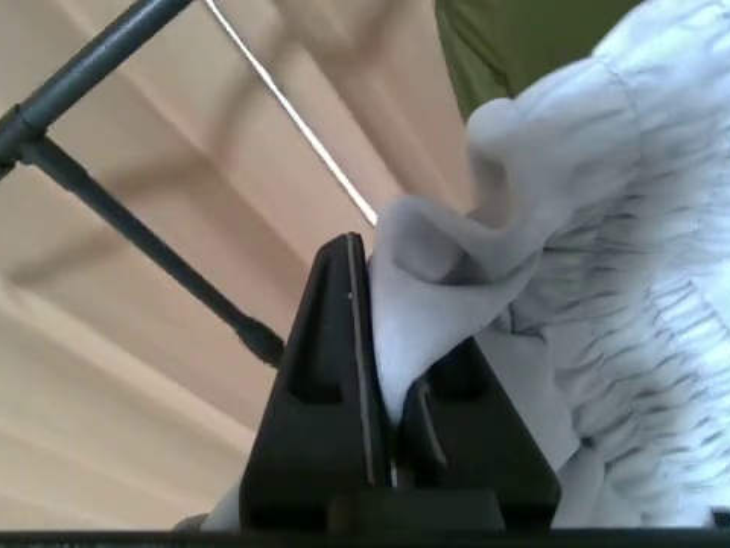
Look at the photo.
Which is more close to camera, pixel (123,46) or pixel (69,127)? Answer in JSON. -> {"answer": "pixel (123,46)"}
Given pixel (76,306) and pixel (22,194), return the one closer to the camera. Answer in JSON. -> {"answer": "pixel (22,194)"}
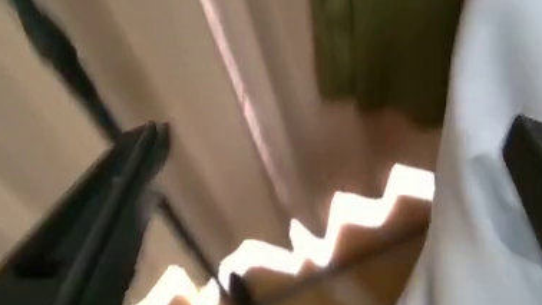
Which is more close to camera, pixel (303,265) or pixel (205,208)? Answer in JSON. -> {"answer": "pixel (205,208)"}
Given pixel (152,274) and pixel (30,102), return the one closer to the camera. Answer in JSON. -> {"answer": "pixel (30,102)"}
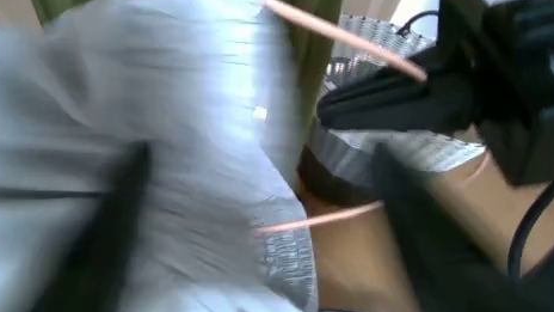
Which is more close to camera, pixel (318,68) or pixel (358,23)? Answer in JSON. -> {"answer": "pixel (318,68)"}
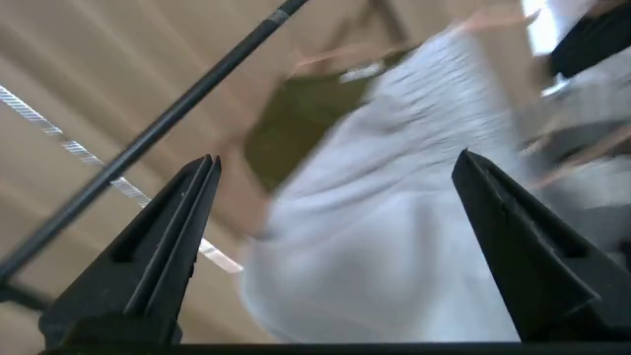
Which is more close to camera, pixel (291,147) or pixel (100,107)? Answer in JSON. -> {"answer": "pixel (100,107)"}
